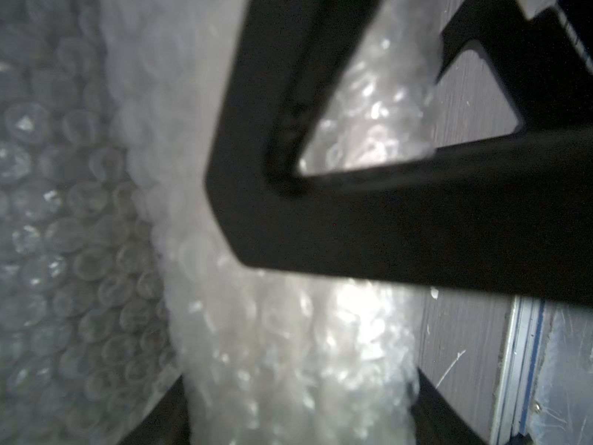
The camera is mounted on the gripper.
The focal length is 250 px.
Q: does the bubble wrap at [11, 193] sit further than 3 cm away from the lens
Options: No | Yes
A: Yes
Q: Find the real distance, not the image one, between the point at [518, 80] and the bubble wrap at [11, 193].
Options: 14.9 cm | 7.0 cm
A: 14.9 cm
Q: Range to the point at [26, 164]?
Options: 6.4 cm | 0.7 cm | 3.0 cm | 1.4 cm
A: 6.4 cm
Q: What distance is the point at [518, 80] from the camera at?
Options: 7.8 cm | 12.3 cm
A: 7.8 cm
